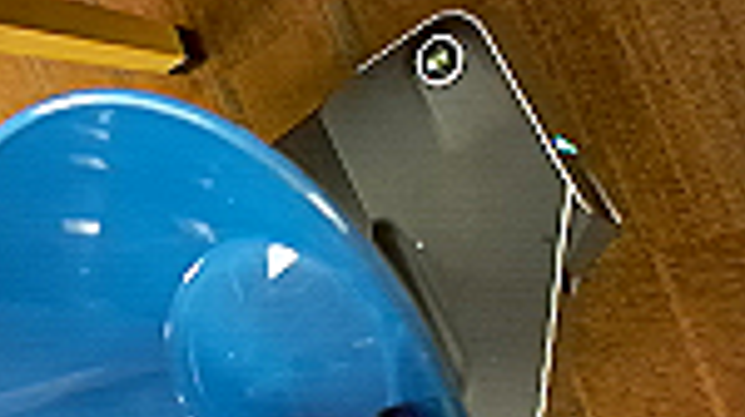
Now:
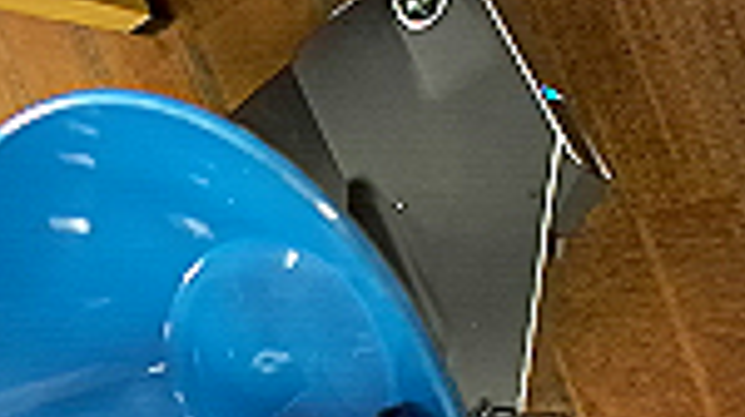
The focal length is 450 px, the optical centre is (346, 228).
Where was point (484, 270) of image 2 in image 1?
[500, 308]
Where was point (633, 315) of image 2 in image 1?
[651, 346]
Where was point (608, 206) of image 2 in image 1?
[623, 241]
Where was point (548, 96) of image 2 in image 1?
[558, 146]
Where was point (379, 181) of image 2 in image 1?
[402, 222]
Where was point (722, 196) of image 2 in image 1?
[736, 231]
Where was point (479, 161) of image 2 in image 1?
[495, 207]
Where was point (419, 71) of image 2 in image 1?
[439, 124]
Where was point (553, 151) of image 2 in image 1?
[564, 199]
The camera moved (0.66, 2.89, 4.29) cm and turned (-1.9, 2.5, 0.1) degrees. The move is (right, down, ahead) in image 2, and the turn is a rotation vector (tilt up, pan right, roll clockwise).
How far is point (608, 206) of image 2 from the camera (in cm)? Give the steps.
Same point in image 1: (623, 241)
Lens distortion: small
Without the rotation = (623, 241) rotated by (1.9, -2.5, -0.1) degrees = (597, 225)
Parallax in y = 225 − 206 = 19 px
Pixels from centre = 225 − 228 = -3 px
Depth = (focal length × move down − pixels from centre × move ahead) / parallax = (450 × 2.89 − (-3) × 4.29) / 19 = (1300.5 − (-12.87)) / 19 = 1313.37 / 19 = 69.1 cm
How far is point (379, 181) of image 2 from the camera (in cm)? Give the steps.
Same point in image 1: (402, 222)
Lens distortion: small
Without the rotation = (402, 222) rotated by (1.9, -2.5, -0.1) degrees = (382, 207)
Parallax in y = 207 − 181 = 26 px
Pixels from centre = 207 − 228 = -21 px
Depth = (focal length × move down − pixels from centre × move ahead) / parallax = (450 × 2.89 − (-21) × 4.29) / 26 = (1300.5 − (-90.09)) / 26 = 1390.59 / 26 = 53.5 cm
